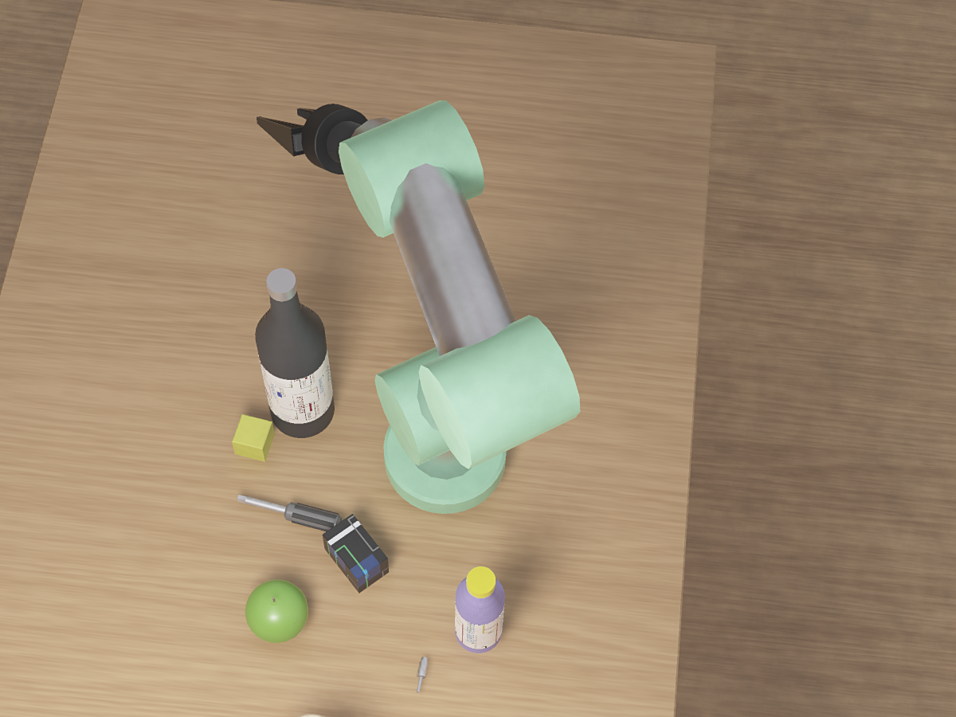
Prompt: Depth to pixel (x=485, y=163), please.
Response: 2.22 m

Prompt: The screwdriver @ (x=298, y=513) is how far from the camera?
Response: 1.96 m

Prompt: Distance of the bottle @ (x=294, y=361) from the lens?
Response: 1.87 m

